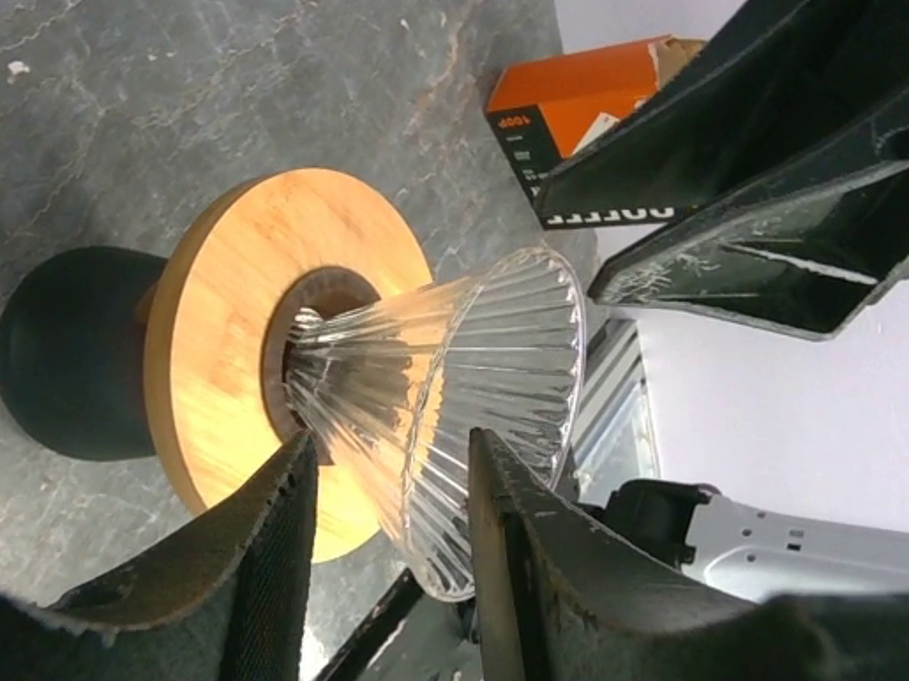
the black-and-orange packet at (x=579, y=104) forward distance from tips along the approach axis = 0.394m
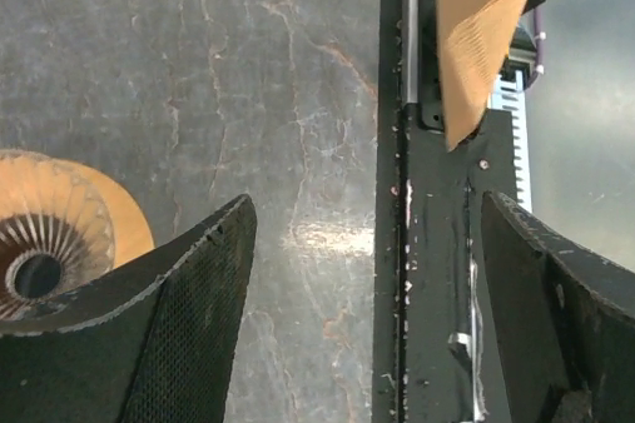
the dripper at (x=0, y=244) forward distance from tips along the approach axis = 0.053m
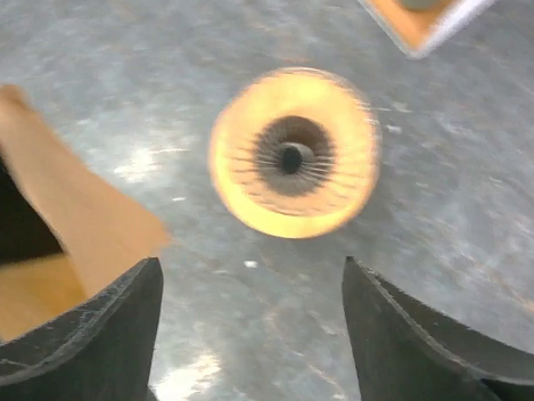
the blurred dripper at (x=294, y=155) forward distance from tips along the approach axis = 0.182m
